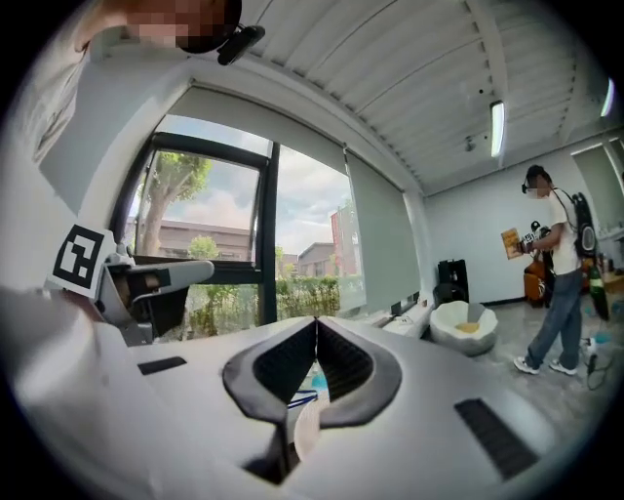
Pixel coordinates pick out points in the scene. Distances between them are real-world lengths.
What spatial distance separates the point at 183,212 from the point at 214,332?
713 millimetres

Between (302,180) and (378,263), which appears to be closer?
(302,180)

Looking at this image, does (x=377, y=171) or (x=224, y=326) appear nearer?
(x=224, y=326)

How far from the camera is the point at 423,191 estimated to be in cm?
297.5

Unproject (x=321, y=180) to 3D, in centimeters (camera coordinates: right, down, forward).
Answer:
(4.4, -59.8, 126.1)

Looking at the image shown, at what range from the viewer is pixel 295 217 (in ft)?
3.423

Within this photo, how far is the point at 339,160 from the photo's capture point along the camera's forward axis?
1.492 meters

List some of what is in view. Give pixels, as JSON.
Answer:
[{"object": "window", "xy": [210, 243]}]

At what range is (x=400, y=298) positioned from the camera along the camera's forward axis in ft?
5.441

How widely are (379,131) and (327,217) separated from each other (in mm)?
1649

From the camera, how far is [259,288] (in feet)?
2.717

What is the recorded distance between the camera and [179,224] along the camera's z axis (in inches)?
25.73

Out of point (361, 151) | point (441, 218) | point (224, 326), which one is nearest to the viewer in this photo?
point (224, 326)

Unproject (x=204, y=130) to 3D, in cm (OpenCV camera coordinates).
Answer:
(-82.4, -85.1, 74.8)

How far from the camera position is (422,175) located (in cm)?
253.9

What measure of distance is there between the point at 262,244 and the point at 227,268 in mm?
244

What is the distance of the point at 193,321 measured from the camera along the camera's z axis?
611 millimetres

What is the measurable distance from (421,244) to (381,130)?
2.009 metres
